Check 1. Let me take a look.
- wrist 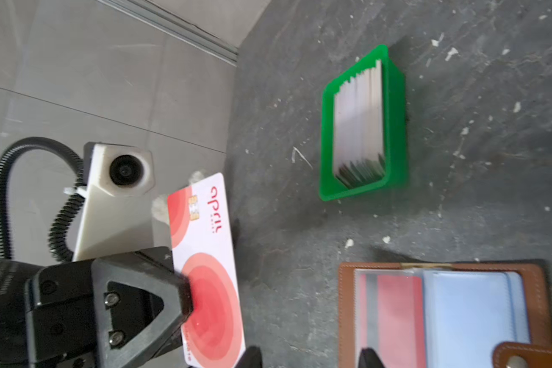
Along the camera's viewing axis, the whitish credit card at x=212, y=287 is 135mm out.
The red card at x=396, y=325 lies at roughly 234mm from the camera.
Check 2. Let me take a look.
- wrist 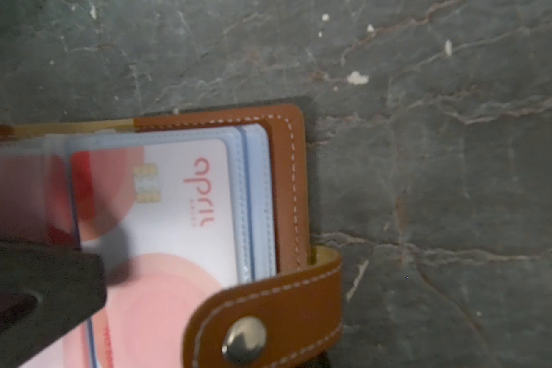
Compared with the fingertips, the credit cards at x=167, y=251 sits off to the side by 44mm to the left.
